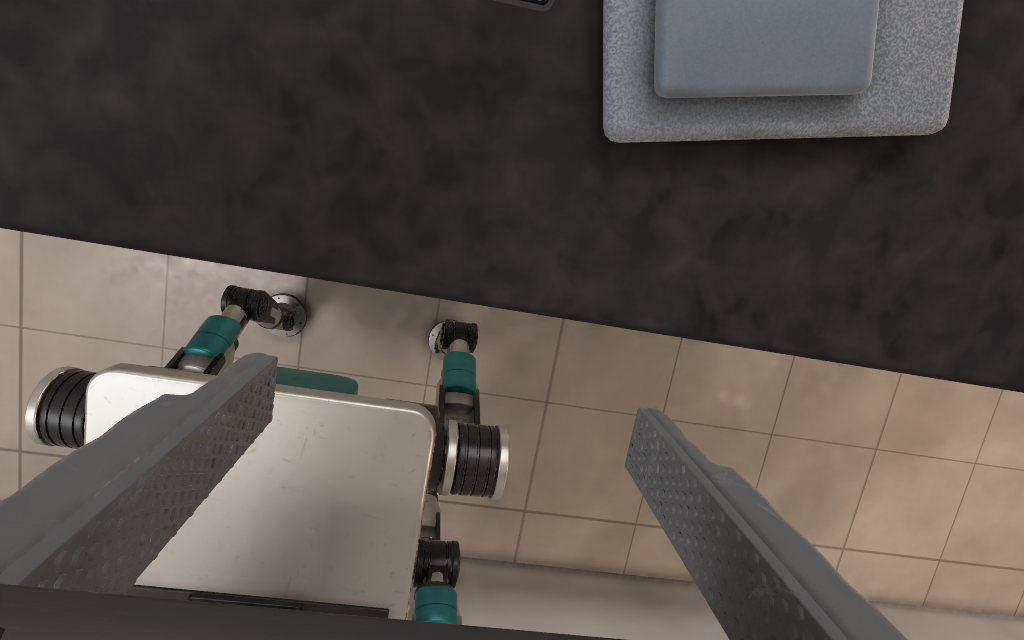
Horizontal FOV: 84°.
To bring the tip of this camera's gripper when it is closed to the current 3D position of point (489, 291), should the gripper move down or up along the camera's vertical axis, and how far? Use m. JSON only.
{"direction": "up", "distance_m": 0.062}

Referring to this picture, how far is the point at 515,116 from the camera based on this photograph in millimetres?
537

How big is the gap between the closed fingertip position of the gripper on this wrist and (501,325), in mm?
1146

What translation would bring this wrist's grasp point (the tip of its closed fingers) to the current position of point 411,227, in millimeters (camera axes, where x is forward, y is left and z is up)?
(346, 79, 124)

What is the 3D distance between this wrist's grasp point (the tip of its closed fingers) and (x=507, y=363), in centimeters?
116.9

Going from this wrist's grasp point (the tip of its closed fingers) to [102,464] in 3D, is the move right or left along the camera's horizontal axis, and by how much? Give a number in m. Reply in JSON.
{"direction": "left", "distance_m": 0.061}

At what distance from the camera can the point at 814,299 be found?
60.2 cm

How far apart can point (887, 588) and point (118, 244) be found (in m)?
1.98

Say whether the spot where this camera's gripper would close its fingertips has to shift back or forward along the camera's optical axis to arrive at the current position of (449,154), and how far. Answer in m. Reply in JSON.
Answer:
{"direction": "forward", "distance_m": 0.335}

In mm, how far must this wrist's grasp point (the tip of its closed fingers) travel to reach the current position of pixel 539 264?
378

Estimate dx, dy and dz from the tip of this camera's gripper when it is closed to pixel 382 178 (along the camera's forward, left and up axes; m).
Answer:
(0.334, 0.104, 0.168)

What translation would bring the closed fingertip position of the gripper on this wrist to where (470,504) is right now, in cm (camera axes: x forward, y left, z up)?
(123.9, 8.7, -43.6)

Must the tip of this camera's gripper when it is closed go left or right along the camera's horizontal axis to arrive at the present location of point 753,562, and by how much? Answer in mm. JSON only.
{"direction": "right", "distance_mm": 72}

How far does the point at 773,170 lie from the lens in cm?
56.9

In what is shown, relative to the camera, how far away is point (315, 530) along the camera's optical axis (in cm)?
62.7

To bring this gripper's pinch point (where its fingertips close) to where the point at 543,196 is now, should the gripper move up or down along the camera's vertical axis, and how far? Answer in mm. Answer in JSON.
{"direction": "up", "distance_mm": 155}

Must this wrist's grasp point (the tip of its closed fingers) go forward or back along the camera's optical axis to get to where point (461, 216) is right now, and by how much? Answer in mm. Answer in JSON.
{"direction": "forward", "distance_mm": 348}

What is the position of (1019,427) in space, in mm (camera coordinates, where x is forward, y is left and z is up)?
(1531, -1370, -290)

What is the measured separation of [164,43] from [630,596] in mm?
1464

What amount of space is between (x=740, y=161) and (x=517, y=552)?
1217 mm
